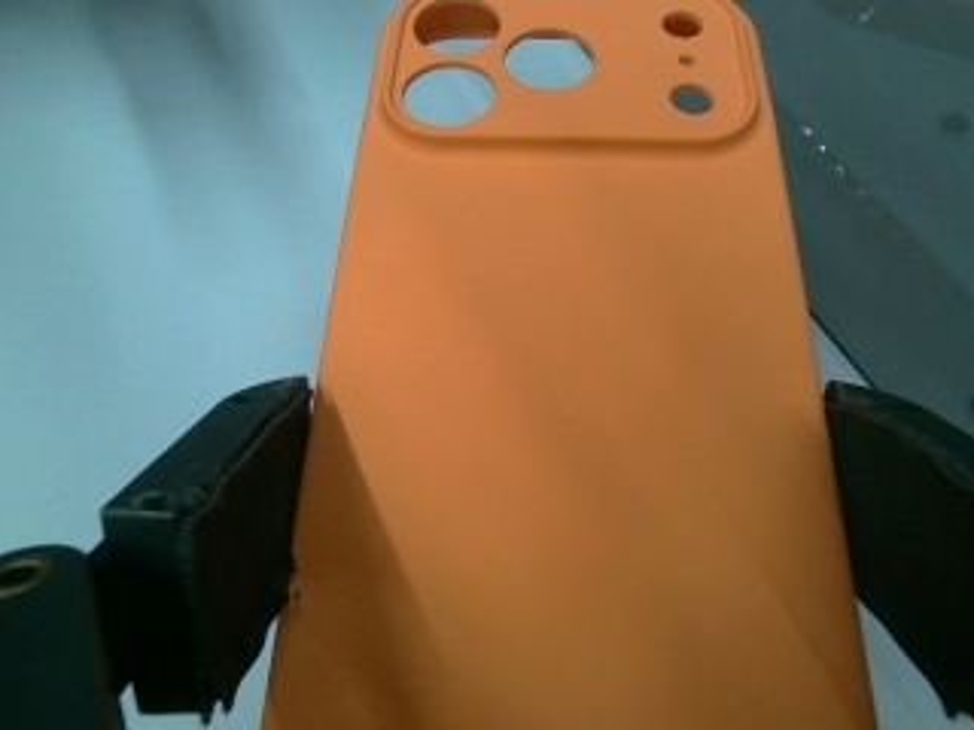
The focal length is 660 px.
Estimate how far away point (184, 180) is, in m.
0.213
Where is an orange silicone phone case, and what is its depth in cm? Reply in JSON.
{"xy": [570, 539], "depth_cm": 7.4}
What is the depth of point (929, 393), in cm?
16.8
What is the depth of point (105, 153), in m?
0.220
